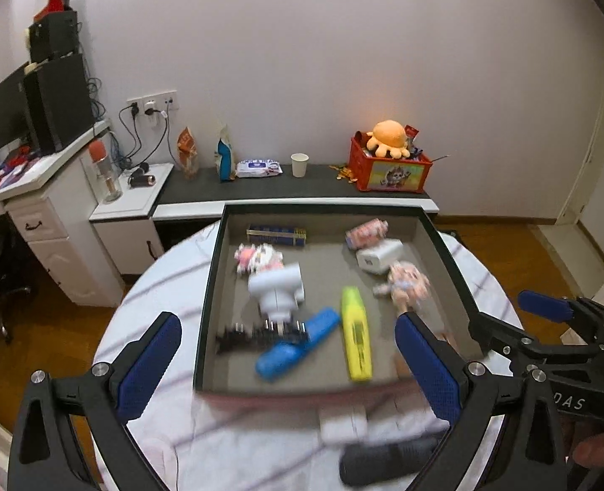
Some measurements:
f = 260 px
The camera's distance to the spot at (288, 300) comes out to 25 centimetres.
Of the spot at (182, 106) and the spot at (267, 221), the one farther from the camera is the spot at (182, 106).
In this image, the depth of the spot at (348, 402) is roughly 20 centimetres.
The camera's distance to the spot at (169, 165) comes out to 104 centimetres.
